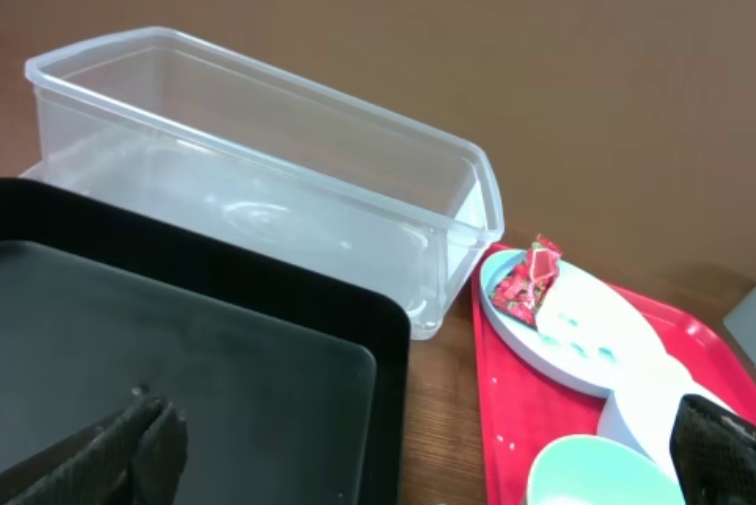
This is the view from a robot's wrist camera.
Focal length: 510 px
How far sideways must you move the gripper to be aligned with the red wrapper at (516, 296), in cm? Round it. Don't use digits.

Eight centimetres right

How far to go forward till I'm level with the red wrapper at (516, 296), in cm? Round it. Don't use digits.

Thirty-two centimetres

